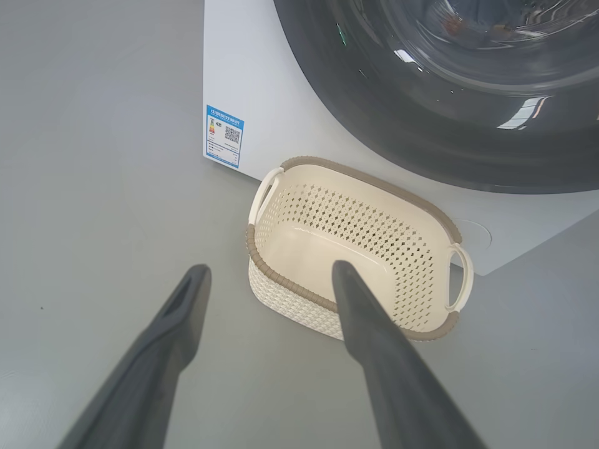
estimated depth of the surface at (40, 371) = 0.320 metres.
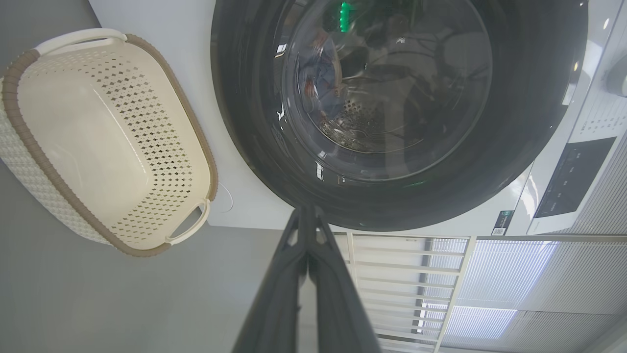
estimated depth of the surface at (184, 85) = 0.370 metres.
